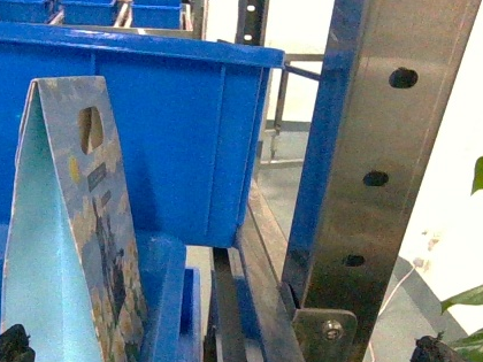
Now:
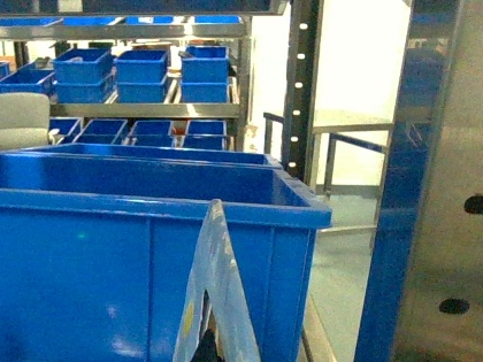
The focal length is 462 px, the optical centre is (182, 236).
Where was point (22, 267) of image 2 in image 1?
out of view
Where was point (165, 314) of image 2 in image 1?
hidden
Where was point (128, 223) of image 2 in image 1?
[70, 57]
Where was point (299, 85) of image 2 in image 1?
out of view
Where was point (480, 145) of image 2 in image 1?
out of view
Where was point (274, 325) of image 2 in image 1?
[221, 180]
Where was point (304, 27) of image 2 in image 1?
out of view
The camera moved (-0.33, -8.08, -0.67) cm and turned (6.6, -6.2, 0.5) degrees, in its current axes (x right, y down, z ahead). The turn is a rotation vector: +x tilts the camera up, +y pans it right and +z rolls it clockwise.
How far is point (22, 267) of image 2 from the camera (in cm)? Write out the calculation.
In image 1: out of view, so can't triangulate
Estimated depth ≈ 38.3 cm
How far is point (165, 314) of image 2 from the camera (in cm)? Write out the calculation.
In image 1: hidden, so can't triangulate
Estimated depth ≈ 37.7 cm
